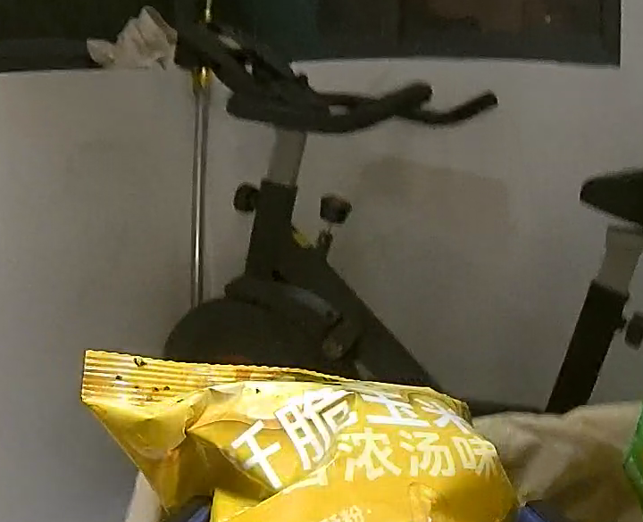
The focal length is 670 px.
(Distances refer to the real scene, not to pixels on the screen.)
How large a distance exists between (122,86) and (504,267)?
2.761 feet

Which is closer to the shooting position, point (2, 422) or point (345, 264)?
point (2, 422)

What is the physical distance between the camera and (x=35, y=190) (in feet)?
3.69

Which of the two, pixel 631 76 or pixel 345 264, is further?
pixel 345 264

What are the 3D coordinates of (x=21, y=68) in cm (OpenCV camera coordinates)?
(-56.9, -38.2, 115.6)

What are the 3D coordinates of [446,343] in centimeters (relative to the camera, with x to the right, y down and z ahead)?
(25.2, 16.3, 132.8)

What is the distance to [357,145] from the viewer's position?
1.35m

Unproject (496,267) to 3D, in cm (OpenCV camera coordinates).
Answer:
(33.2, 0.8, 124.8)

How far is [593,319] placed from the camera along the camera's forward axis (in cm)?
91.8

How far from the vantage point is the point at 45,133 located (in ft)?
3.74

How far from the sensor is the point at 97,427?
1.27 meters

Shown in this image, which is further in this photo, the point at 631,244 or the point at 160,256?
the point at 160,256

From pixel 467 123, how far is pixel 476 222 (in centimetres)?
19.0

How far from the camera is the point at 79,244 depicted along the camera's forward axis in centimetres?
122.6

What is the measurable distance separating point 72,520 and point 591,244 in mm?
1130

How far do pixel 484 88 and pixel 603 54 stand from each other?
234 mm

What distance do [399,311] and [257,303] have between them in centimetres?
33.3

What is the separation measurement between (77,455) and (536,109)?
42.88 inches

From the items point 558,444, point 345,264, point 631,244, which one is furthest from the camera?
point 345,264

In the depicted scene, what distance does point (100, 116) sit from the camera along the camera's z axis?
1.26 m

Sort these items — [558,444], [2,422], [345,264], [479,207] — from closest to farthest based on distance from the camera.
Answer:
[558,444]
[2,422]
[479,207]
[345,264]

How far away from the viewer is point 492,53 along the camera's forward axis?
4.168 feet

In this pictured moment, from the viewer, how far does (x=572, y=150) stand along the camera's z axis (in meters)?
1.14
